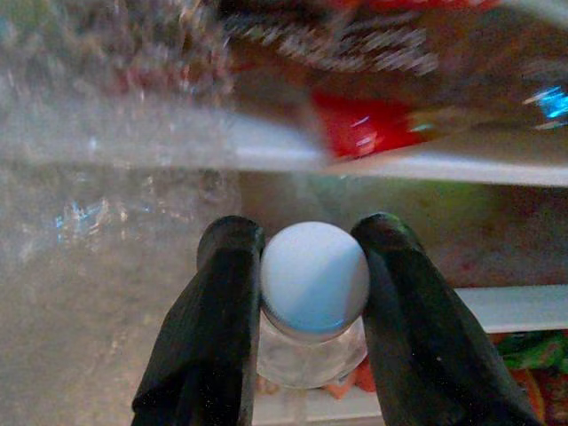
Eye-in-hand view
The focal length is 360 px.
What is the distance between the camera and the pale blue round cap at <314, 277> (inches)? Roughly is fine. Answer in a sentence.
The z-distance from the camera to the pale blue round cap at <314, 277> is 3in.

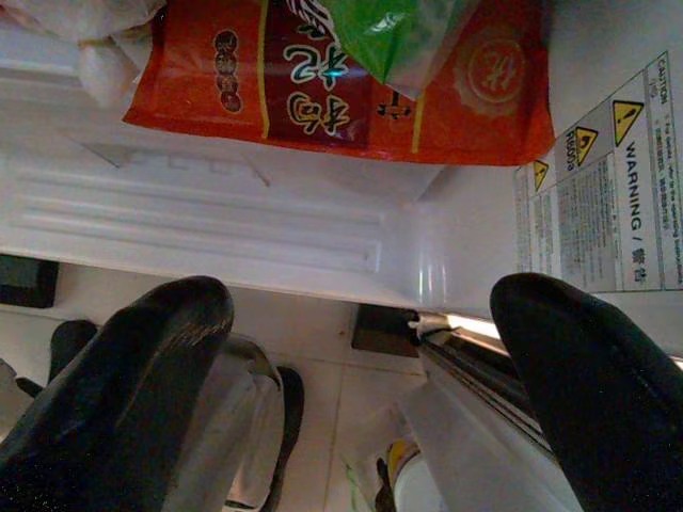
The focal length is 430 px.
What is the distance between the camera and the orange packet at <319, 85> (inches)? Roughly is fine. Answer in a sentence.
The z-distance from the camera to the orange packet at <319, 85> is 8in.

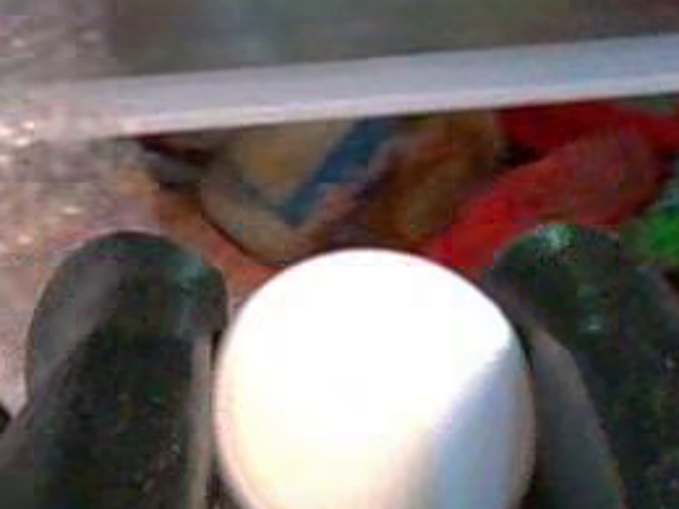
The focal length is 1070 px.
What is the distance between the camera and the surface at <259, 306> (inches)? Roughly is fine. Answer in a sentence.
The z-distance from the camera to the surface at <259, 306> is 3in.

